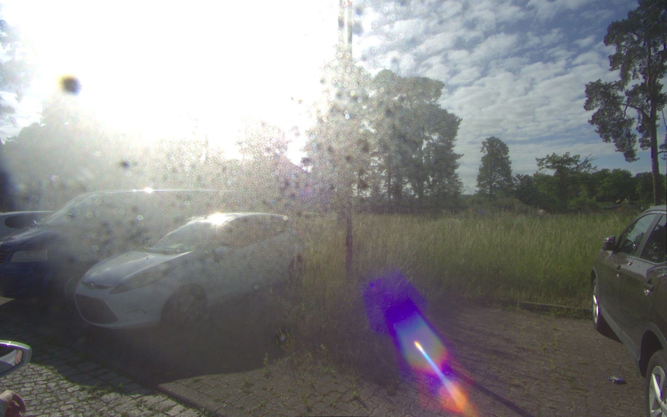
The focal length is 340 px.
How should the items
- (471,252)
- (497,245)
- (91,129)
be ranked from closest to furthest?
(471,252) < (497,245) < (91,129)

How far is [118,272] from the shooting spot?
425 centimetres

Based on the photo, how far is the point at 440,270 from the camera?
640 cm

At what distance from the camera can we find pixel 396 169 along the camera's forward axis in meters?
54.0

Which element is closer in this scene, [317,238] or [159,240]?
[159,240]

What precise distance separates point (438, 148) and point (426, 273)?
43.3 meters

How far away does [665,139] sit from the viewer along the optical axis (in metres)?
33.3

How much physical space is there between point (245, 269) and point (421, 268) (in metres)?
3.07

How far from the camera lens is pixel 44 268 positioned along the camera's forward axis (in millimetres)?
5207

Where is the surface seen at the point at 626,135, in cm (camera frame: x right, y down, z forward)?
(3093, -806, 3600)

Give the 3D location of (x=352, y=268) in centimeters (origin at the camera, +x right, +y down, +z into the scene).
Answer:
(27, 77, 512)

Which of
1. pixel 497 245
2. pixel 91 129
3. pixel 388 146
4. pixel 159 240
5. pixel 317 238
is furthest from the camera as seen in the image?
pixel 388 146

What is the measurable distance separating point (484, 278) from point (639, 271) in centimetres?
352

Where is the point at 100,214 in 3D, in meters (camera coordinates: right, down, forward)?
(-3.99, 0.00, 5.83)

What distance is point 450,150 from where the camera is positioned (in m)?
46.9

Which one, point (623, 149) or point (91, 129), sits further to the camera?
point (623, 149)

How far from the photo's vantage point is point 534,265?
21.0ft

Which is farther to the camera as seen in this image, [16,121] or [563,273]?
[16,121]

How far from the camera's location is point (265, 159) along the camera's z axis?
65779 millimetres

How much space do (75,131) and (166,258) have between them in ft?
88.9

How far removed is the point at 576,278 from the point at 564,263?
0.45 meters

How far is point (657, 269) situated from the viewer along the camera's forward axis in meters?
2.35

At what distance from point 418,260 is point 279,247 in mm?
2445
